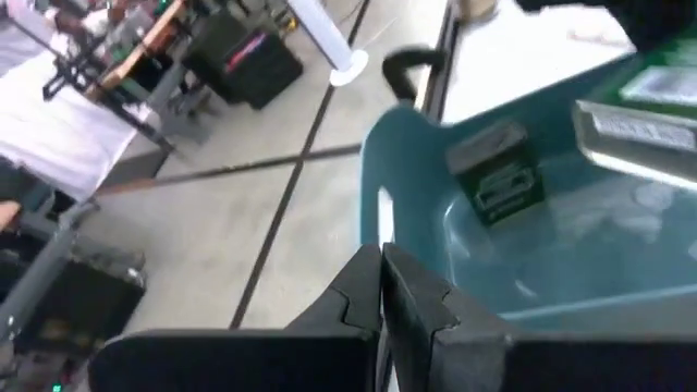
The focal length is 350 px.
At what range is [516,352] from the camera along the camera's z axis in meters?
0.036

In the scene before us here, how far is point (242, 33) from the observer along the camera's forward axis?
2865 mm

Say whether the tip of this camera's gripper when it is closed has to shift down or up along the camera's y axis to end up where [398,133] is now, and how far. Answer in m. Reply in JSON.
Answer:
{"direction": "up", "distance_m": 0.074}

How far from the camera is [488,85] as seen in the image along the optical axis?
42.9cm

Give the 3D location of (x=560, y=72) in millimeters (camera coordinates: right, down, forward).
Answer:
(228, -138, 380)

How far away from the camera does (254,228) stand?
2.059m

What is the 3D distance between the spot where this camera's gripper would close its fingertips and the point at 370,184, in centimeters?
17.7

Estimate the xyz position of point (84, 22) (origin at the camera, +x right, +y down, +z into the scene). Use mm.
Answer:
(-2178, -1445, 2855)

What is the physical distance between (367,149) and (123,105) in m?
3.496

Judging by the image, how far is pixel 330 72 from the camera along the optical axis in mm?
2595

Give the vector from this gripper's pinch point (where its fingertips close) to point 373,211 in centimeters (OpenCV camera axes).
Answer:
(0.7, -0.9, 16.2)

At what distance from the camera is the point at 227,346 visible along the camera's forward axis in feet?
0.112

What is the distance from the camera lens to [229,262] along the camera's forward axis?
201.2cm

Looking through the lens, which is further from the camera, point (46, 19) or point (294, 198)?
point (46, 19)

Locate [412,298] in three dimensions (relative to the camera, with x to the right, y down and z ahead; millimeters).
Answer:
(12, 20, 71)

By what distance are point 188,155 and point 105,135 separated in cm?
133.8

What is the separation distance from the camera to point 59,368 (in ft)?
7.487

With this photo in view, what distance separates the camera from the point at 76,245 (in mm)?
2256

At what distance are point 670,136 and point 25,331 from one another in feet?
8.785

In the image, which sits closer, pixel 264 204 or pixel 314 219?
pixel 314 219

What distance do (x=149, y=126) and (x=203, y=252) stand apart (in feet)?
5.940

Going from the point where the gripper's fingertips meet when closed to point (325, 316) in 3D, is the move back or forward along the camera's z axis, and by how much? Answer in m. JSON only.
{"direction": "back", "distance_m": 0.047}

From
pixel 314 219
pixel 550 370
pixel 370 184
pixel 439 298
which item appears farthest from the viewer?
pixel 314 219

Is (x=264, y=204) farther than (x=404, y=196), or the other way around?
(x=264, y=204)

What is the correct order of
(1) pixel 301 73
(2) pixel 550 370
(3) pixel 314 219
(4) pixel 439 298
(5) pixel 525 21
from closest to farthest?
1. (2) pixel 550 370
2. (4) pixel 439 298
3. (5) pixel 525 21
4. (3) pixel 314 219
5. (1) pixel 301 73

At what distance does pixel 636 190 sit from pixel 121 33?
3514 millimetres

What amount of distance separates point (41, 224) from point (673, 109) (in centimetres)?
295.0
